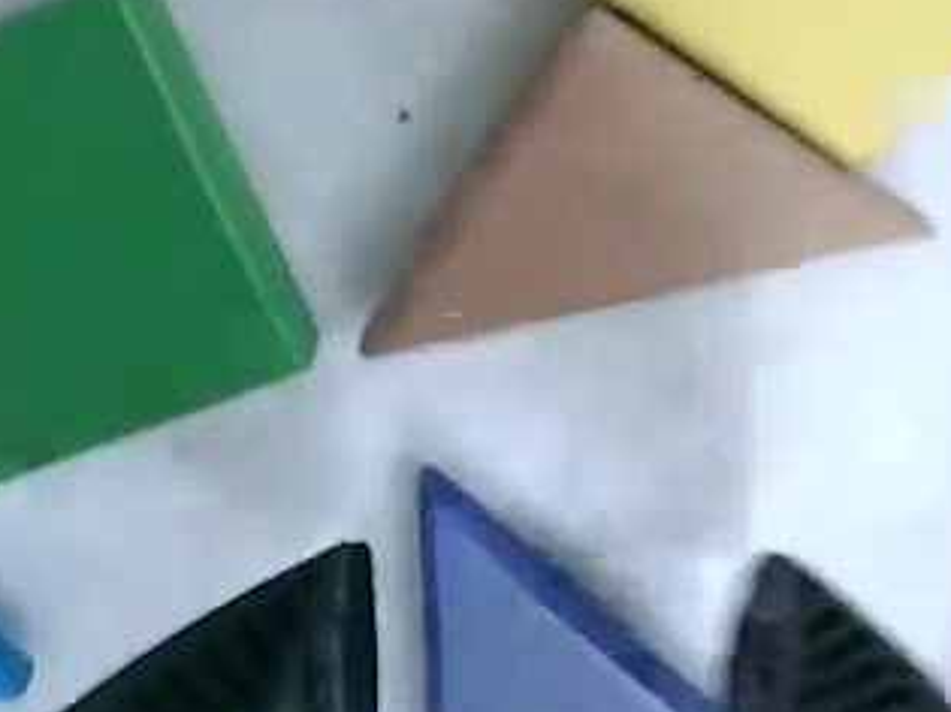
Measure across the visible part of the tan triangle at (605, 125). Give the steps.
Physical size ≈ 2.5 cm
Edges: (580, 15), (646, 301)
Size in the image = √((646 − 580)² + (301 − 15)²) = 294 px
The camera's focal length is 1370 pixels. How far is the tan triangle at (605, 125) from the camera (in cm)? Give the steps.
Distance = focal length × physical size / size in the image = 1370 × 2.5 / 294 = 11.6 cm
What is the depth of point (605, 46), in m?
0.108
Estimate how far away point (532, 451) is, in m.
0.130
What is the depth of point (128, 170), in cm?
11.0
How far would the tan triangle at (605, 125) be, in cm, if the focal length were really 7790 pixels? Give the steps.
Distance = focal length × physical size / size in the image = 7790 × 2.5 / 294 = 66.2 cm
